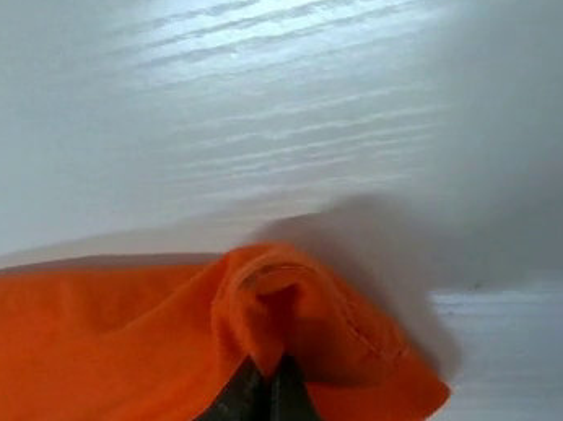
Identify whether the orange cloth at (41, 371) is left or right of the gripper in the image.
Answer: left
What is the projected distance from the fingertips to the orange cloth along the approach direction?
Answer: 0.026 metres
